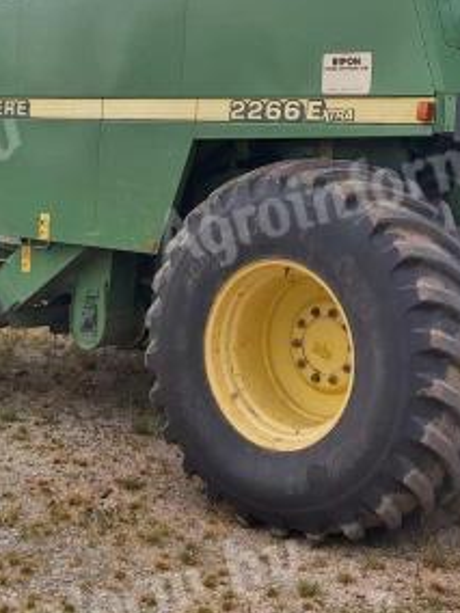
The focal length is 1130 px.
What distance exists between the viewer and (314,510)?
14.2 feet

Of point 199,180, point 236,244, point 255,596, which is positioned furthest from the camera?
point 199,180

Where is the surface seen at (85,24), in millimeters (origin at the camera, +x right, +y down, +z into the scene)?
(-769, -1492, 5926)

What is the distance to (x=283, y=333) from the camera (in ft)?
16.1

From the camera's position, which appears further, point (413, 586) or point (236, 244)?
point (236, 244)

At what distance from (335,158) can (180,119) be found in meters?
0.83

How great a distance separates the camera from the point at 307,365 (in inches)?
190

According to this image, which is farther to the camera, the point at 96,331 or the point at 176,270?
the point at 96,331

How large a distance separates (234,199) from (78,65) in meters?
1.70

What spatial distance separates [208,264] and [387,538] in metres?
1.31

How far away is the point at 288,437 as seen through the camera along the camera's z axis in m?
4.60

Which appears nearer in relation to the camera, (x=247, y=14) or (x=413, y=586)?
(x=413, y=586)

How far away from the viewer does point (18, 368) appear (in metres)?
7.88

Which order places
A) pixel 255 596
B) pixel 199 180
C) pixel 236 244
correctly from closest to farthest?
pixel 255 596
pixel 236 244
pixel 199 180

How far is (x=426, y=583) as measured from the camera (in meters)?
3.95

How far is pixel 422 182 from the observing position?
188 inches

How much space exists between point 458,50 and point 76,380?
3.83 meters

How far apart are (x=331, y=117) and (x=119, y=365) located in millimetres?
3585

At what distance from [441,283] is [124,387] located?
11.8 ft

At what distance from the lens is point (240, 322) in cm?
481

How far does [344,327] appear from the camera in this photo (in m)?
4.62

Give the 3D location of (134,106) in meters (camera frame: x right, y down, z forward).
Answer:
(-0.48, -1.00, 5.65)

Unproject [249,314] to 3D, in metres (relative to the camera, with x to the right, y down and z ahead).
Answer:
(0.08, 0.03, 4.82)
